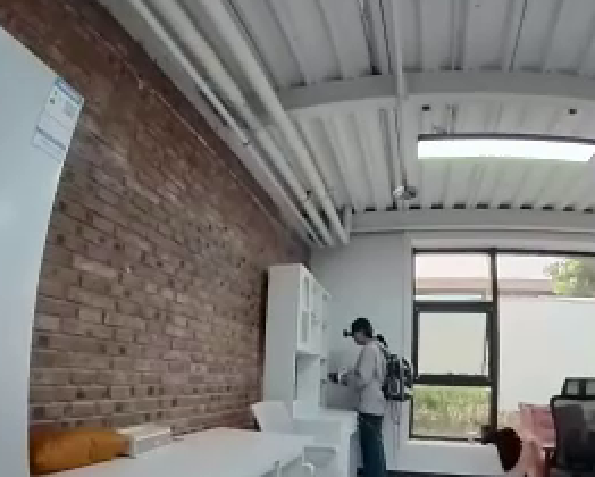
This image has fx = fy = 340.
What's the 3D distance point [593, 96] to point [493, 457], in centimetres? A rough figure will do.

About 324cm

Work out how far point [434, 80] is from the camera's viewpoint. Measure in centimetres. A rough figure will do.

About 208cm

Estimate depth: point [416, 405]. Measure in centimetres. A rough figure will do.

About 331cm

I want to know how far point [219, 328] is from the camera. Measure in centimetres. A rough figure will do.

About 202cm

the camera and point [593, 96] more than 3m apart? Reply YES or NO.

NO

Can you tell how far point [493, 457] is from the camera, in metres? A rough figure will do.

About 2.64m

